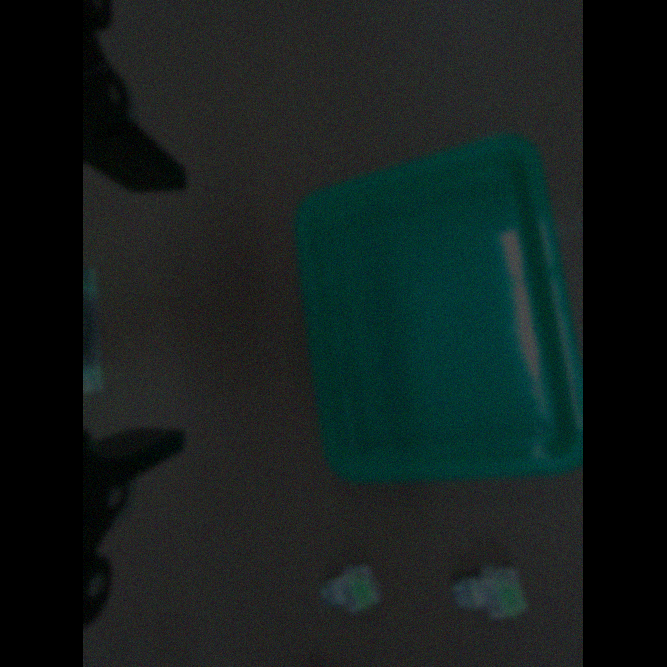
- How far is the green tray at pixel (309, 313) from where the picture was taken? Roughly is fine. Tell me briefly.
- Depth: 45 centimeters.
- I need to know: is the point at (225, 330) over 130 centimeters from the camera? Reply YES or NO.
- NO
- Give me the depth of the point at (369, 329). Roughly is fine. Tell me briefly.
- 46 centimeters.
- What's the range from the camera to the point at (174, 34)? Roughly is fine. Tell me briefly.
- Depth: 59 centimeters.
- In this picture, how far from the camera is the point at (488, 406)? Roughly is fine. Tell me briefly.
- The camera is 41 centimeters from the point at (488, 406).
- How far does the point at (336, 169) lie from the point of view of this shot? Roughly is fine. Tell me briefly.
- It's roughly 49 centimeters from the lens.
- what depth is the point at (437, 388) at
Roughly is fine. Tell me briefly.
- The point at (437, 388) sits about 43 centimeters away.
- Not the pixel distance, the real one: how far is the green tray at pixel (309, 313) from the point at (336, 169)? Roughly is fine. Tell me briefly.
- Best guess: 18 centimeters.
